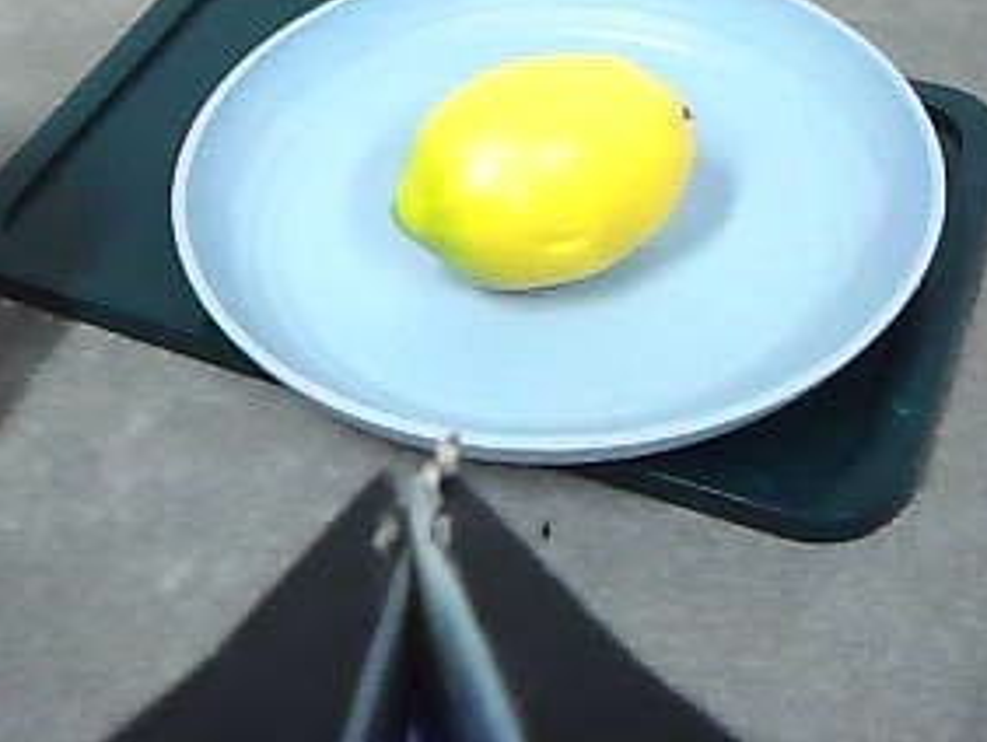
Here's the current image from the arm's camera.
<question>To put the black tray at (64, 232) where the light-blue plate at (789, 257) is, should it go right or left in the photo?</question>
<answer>right</answer>
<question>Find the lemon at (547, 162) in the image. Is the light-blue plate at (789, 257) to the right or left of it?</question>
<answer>right</answer>
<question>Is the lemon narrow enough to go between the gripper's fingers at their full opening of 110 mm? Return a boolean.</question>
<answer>True</answer>
